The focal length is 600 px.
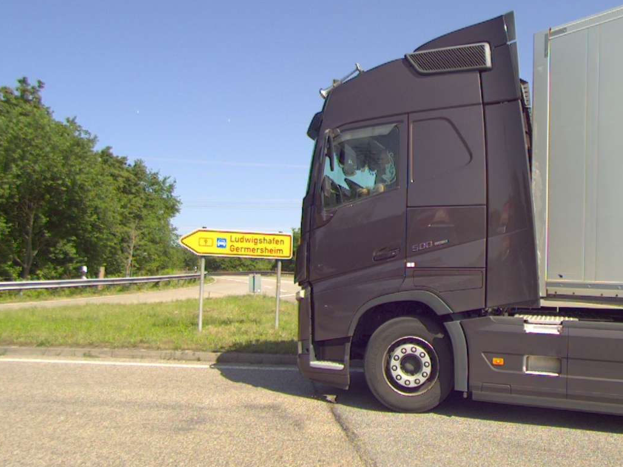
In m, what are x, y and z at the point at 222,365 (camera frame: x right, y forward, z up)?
(-1.25, 8.60, -1.82)

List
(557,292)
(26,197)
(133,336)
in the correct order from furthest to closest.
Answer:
(26,197) > (133,336) > (557,292)

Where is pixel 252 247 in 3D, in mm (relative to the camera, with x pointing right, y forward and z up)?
(-1178, 12444, -286)

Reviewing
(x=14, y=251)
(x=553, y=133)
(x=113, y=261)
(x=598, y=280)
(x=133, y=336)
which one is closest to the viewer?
(x=598, y=280)

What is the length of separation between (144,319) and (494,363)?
9.27 meters

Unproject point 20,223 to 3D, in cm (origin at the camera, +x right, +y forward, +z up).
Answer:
(-1575, 3438, 48)

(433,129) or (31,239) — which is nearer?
(433,129)

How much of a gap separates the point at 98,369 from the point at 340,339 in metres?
3.55

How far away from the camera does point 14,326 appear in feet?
37.9

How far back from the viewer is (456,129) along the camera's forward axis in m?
6.09

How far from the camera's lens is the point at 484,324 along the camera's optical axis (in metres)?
5.76

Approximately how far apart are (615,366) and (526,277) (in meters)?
1.16

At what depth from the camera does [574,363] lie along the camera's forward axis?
5.59 meters

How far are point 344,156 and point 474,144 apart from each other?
138cm

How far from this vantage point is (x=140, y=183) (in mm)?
82105

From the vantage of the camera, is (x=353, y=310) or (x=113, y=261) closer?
(x=353, y=310)

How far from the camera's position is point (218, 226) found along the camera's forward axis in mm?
12318

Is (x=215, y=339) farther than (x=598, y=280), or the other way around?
(x=215, y=339)

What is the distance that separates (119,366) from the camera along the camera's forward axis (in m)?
8.42

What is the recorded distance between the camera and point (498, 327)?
572 cm

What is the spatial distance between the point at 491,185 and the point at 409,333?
5.51ft

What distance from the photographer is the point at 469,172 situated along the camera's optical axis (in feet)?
19.7

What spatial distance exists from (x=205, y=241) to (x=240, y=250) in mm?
709
